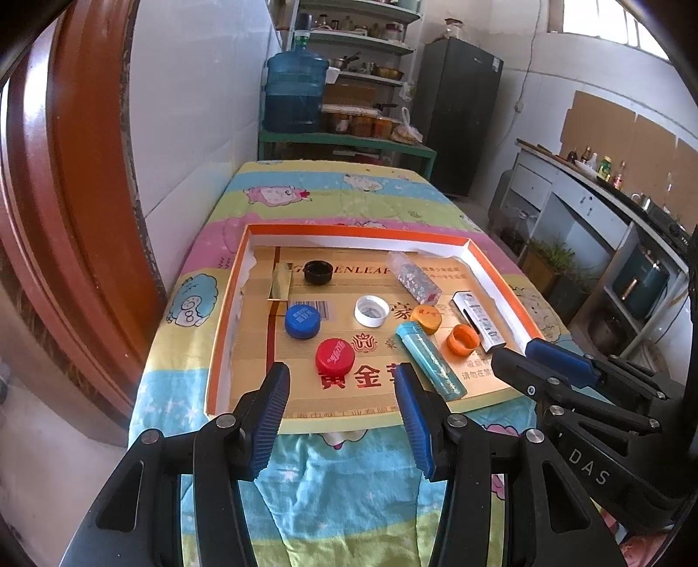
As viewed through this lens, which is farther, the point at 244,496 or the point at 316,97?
the point at 316,97

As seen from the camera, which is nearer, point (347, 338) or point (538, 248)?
point (347, 338)

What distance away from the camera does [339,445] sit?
0.529 ft

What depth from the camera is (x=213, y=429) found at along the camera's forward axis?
6.8 centimetres

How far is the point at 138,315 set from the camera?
205 mm

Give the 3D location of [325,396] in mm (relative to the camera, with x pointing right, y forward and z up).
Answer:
(-14, 188, -72)

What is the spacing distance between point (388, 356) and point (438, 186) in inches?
91.46

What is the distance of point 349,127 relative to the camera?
104.3 cm

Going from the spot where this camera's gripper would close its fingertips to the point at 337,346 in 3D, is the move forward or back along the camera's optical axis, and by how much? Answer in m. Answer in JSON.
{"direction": "forward", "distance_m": 0.075}

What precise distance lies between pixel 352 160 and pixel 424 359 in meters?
1.808

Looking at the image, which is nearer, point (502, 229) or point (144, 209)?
point (144, 209)

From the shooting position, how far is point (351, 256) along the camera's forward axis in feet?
1.064

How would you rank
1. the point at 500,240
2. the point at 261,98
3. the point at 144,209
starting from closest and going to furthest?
the point at 144,209
the point at 261,98
the point at 500,240

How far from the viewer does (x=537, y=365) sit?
0.383 ft

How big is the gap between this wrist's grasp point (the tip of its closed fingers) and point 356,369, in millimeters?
82

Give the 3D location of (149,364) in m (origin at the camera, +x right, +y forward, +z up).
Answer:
(-0.166, 0.181, -0.056)

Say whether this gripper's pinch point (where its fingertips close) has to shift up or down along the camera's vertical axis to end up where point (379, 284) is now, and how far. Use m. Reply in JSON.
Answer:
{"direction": "up", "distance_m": 0.050}

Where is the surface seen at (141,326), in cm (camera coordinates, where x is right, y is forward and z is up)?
(-20.2, 21.2, -2.7)

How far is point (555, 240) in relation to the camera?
1.210 metres

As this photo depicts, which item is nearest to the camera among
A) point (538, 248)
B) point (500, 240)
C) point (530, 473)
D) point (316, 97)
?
point (530, 473)

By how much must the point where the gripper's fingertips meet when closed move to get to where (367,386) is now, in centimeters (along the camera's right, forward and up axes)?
(1.8, 6.9, -3.3)

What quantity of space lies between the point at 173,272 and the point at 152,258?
55 millimetres

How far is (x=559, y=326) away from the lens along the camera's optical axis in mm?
290

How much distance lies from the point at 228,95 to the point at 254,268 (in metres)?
0.450

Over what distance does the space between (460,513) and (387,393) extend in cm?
15.9

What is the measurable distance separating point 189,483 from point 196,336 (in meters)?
0.126

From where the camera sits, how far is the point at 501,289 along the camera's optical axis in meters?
0.287
